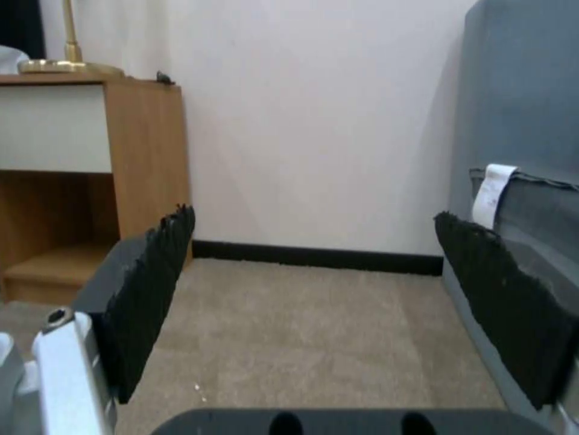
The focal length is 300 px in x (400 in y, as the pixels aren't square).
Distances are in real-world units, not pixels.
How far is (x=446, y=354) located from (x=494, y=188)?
11.55 inches

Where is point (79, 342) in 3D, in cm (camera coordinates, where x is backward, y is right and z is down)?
(-6.7, -4.9, 2.2)

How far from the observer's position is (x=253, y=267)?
0.988m

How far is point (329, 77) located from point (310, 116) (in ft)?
0.333

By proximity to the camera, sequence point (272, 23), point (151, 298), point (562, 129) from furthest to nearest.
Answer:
point (272, 23), point (562, 129), point (151, 298)

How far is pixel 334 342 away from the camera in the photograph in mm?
672

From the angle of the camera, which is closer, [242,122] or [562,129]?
[562,129]

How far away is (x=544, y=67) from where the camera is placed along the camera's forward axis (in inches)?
25.23

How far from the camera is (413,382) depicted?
22.48 inches

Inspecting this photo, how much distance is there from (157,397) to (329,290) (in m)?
0.489

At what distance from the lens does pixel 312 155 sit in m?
0.933

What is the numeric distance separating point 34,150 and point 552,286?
3.074 feet

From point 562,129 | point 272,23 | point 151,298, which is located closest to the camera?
point 151,298

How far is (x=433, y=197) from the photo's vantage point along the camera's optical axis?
2.926 ft

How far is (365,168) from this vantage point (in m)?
0.912

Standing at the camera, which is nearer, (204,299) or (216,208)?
(204,299)

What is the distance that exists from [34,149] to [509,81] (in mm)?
1115

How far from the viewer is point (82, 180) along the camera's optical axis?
3.328 feet

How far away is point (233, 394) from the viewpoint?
54.6cm

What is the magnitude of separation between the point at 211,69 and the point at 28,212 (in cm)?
61.5

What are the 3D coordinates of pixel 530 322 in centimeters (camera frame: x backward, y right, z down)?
(-7.9, 6.5, 2.1)

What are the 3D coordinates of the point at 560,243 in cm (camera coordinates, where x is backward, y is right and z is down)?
(-36.3, 33.4, 2.4)

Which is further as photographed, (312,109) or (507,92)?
(312,109)
